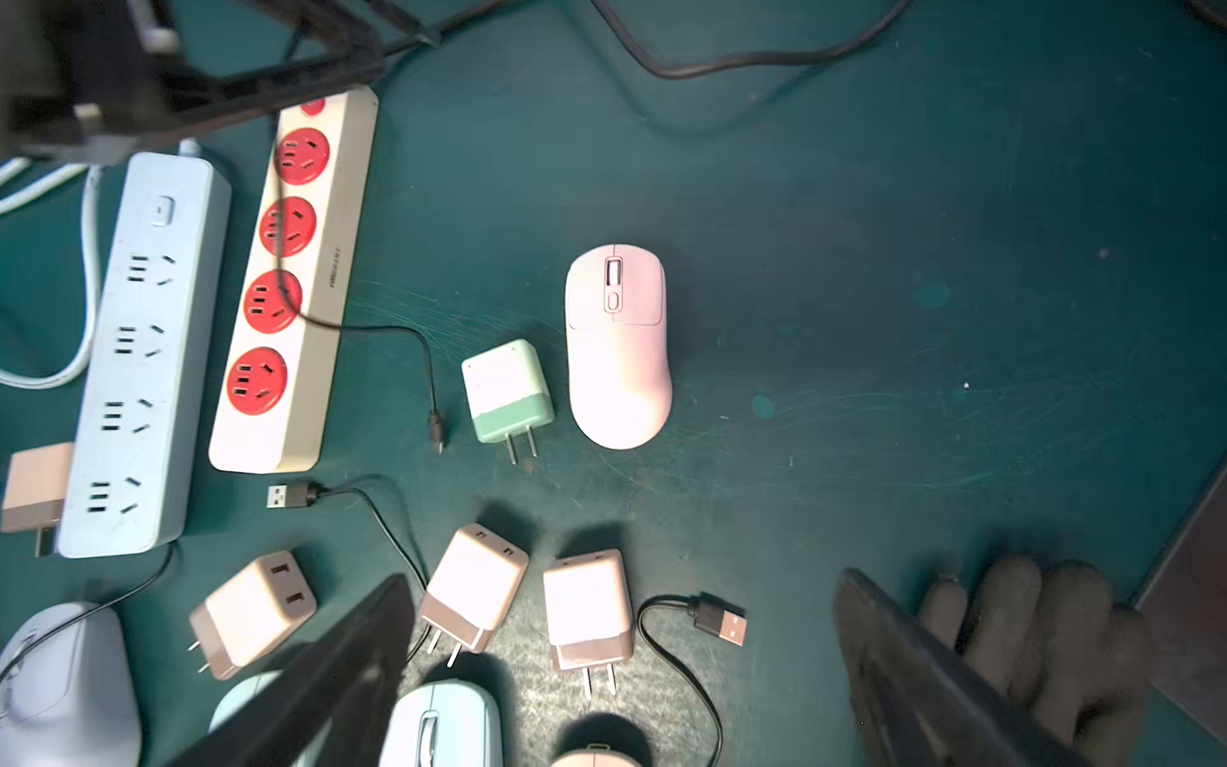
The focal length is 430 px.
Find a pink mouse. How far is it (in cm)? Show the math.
Location: (615, 278)
Edge pixels: (567, 349), (665, 344)
Size in pixels = sqrt((665 - 567)^2 + (349 - 344)^2) = 98 px
Physical size ≈ 5.5 cm
Depth = focal length * physical size / size in pixels = 430 * 5.5 / 98 = 24.1 cm
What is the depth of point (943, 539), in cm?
23.5
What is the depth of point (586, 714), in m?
0.23
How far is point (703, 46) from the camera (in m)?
0.30
